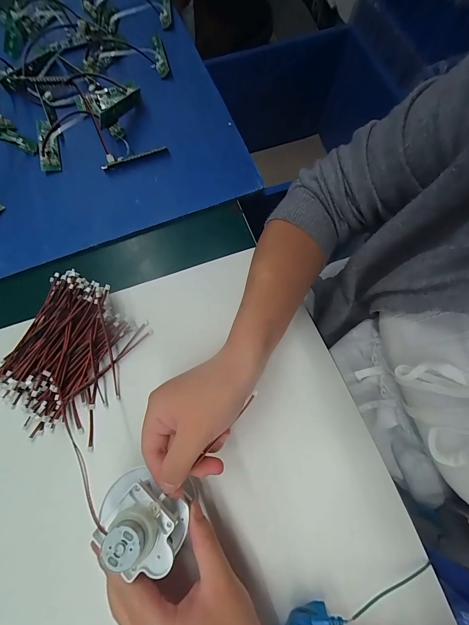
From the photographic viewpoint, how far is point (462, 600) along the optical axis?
359mm

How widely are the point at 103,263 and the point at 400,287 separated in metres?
0.308

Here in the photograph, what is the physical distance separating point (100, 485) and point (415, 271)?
32.5 centimetres

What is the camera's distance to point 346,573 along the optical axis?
0.229 m

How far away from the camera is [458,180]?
0.553 feet

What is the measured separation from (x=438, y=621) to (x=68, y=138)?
0.643 metres

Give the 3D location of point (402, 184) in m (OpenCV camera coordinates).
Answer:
(0.134, -0.102, 0.216)

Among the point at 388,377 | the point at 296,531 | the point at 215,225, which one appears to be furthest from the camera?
the point at 215,225

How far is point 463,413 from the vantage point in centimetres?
18.9

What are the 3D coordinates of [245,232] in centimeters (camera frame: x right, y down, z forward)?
(1.3, -9.5, 32.3)

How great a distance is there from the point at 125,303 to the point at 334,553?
31.4 cm

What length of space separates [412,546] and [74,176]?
534 millimetres

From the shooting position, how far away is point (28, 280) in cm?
31.4

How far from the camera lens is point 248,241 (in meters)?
0.320

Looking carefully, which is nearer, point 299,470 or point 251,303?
point 251,303

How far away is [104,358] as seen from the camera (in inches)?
11.23

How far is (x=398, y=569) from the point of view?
0.229 meters

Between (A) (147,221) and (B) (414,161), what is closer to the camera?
(B) (414,161)

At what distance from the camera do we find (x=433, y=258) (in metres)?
0.190

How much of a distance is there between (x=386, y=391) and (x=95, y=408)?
0.306 m

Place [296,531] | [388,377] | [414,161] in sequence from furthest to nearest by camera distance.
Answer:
[388,377]
[296,531]
[414,161]

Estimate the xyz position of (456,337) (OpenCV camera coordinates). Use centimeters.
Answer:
(15.7, 1.8, 19.0)

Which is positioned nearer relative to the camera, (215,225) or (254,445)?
(254,445)
